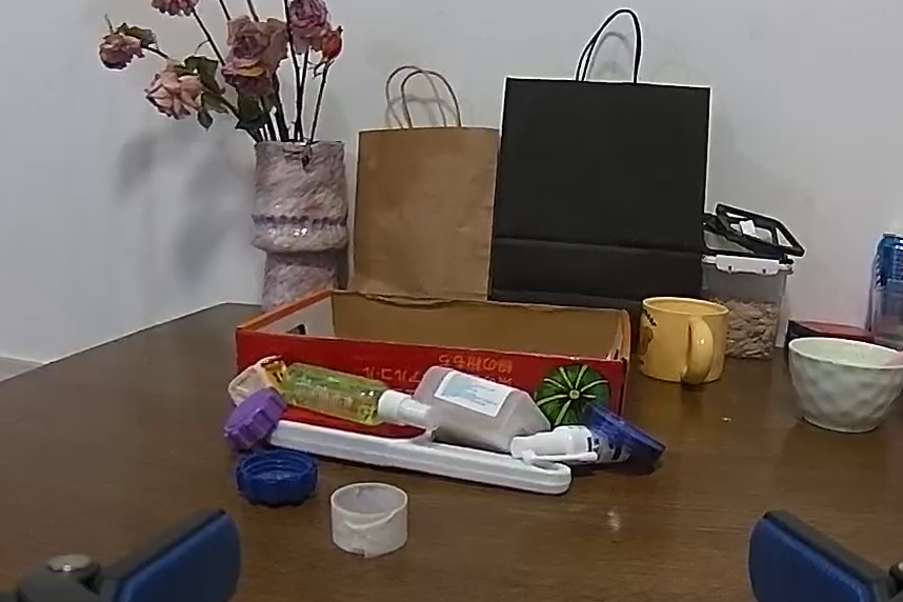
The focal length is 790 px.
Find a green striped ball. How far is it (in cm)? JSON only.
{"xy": [565, 397], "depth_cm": 61.1}
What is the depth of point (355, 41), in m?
1.054
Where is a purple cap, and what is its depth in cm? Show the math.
Position in the image: (255, 421)
Opposite edges: (235, 451), (270, 388)
Apparent size = sqrt((270 - 235)**2 + (451 - 388)**2) = 72 px
Real size ~ 5.3 cm
Depth = focal length * real size / apparent size = 790 * 5.3 / 72 = 58.2 cm
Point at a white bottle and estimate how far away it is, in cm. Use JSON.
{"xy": [470, 405], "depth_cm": 54.0}
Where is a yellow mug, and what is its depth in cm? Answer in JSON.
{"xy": [686, 339], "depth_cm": 79.1}
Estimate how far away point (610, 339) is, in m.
0.823
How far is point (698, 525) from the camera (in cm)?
48.0
